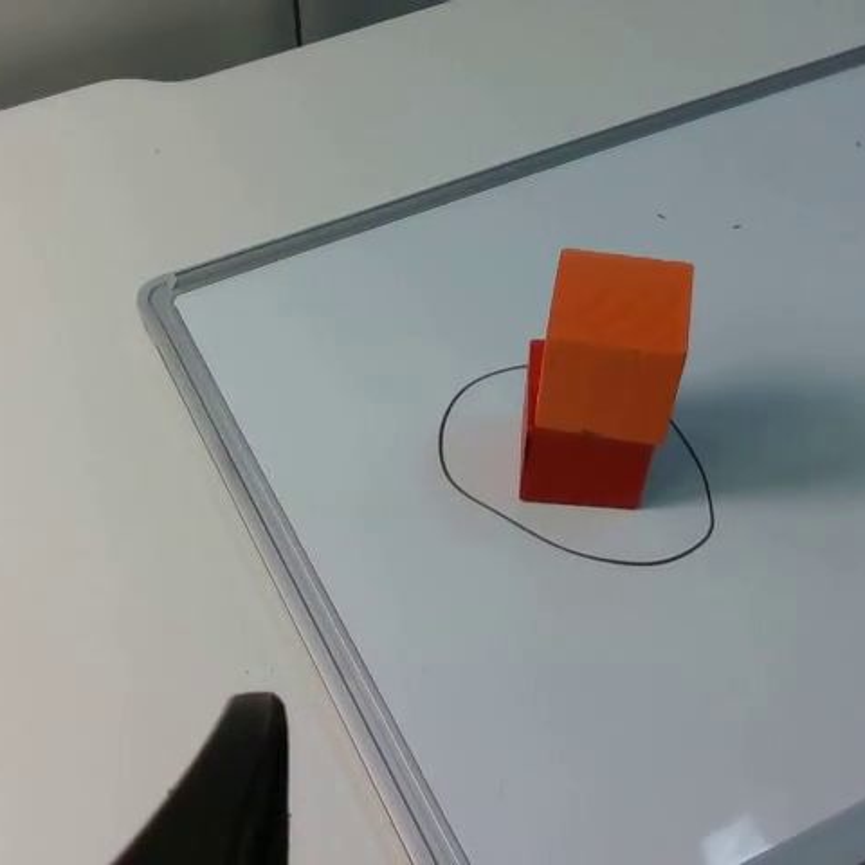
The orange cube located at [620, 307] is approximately 4.8 centimetres in width.
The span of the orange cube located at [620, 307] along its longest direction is 6.9 centimetres.
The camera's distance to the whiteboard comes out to 41.2 centimetres.
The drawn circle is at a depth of 45.7 centimetres.
